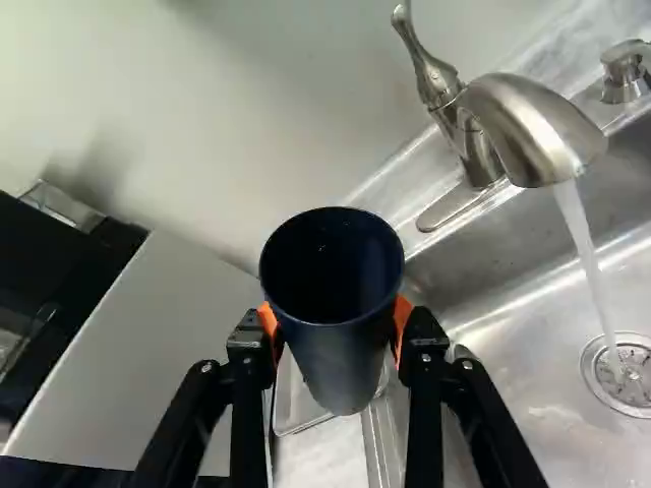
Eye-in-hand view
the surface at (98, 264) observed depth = 35.3 centimeters
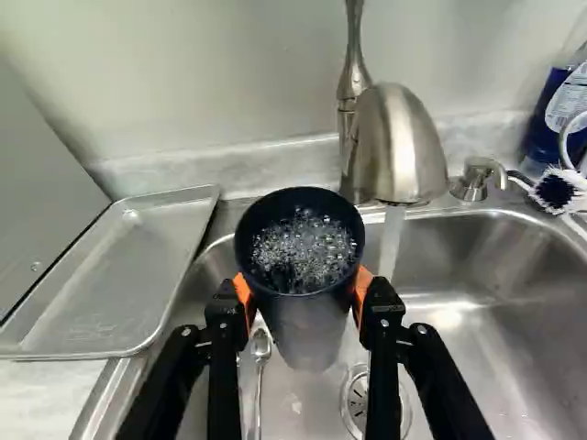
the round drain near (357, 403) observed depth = 36.3 centimeters
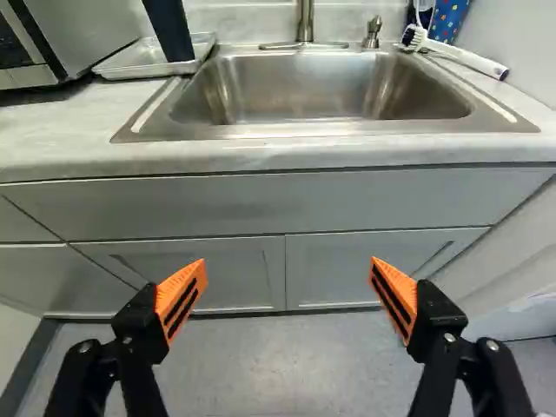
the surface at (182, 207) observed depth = 35.3 centimeters
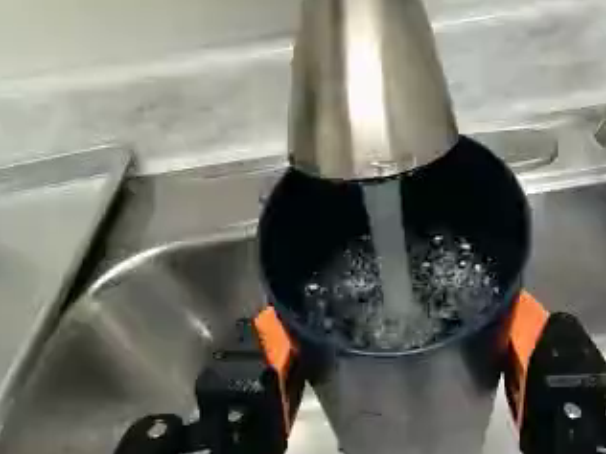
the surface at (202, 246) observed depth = 40.4 centimeters
